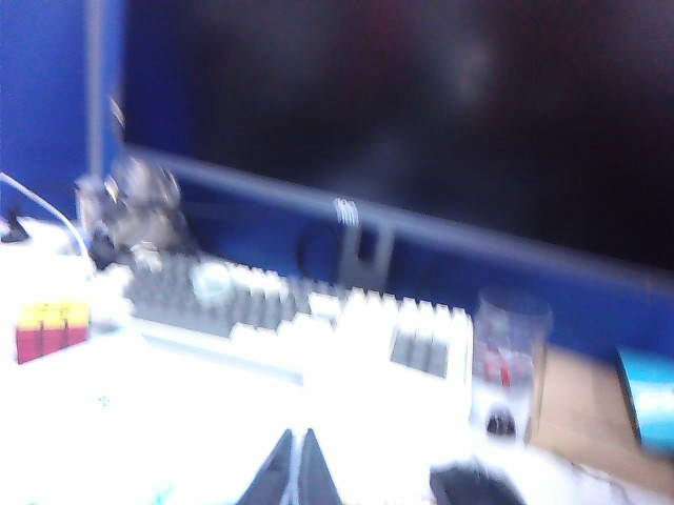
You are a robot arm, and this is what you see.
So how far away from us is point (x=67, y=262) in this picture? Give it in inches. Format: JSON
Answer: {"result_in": 26}
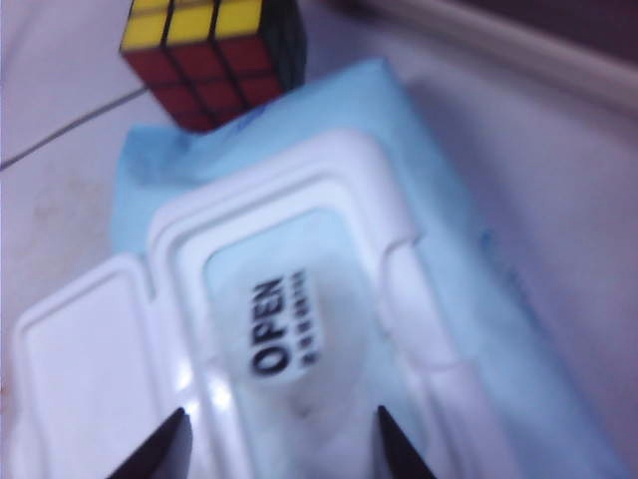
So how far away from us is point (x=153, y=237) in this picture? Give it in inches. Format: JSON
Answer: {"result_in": 6}
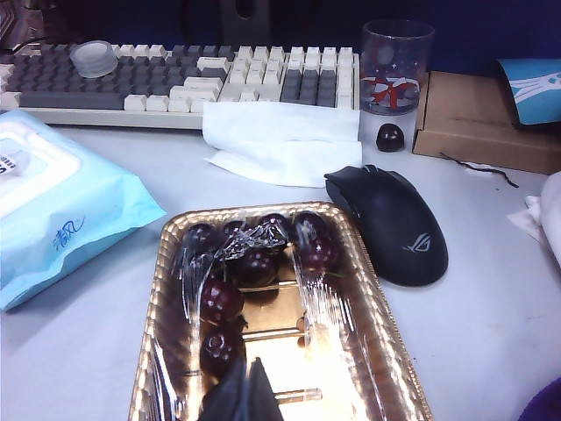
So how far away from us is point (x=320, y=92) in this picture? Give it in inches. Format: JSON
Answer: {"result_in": 17}
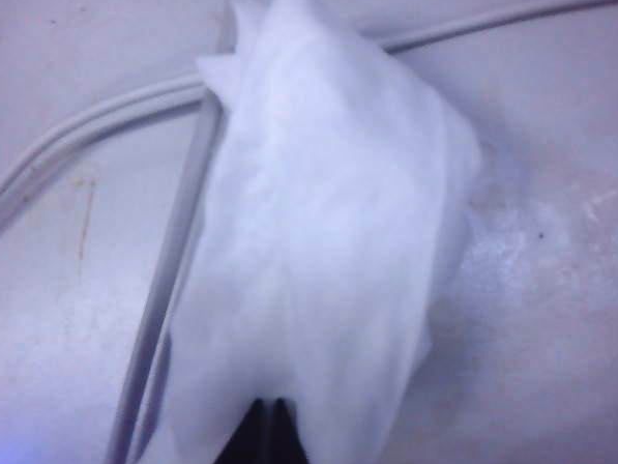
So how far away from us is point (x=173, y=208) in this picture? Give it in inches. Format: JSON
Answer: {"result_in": 5}
